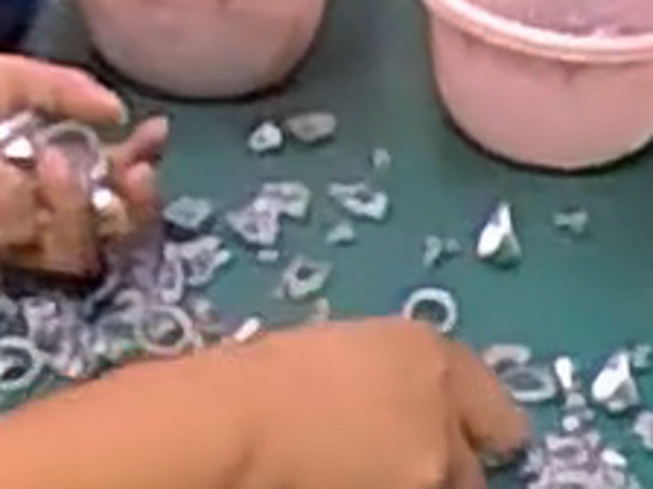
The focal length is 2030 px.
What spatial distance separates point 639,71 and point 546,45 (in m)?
0.043

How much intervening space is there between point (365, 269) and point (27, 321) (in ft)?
0.492

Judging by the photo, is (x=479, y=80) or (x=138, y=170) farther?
(x=479, y=80)

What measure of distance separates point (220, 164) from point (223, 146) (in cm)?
1.5

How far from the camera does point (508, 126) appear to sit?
0.946 meters

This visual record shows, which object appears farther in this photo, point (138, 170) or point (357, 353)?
point (138, 170)

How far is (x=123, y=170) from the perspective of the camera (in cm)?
79.8

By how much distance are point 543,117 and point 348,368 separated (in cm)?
29.0

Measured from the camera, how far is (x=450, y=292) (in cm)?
85.9

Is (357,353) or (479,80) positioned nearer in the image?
(357,353)

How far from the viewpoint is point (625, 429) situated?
799mm

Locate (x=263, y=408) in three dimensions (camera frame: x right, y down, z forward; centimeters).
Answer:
(-2.0, 5.3, 65.8)

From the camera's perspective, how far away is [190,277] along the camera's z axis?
859 millimetres

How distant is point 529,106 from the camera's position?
0.926m

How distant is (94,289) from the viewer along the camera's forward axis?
839 millimetres

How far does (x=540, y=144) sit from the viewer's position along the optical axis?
94.8cm

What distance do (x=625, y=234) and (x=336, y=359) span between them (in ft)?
0.873

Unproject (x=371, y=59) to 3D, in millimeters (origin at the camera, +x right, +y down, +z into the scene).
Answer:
(23, -94, 1033)

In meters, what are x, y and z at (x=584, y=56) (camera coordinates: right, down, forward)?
(0.113, -0.082, 0.884)

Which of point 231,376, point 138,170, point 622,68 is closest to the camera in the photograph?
point 231,376

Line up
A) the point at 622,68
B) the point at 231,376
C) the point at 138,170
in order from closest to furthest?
the point at 231,376 → the point at 138,170 → the point at 622,68

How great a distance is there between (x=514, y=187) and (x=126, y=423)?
35.1 centimetres

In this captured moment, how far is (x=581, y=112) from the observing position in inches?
36.36
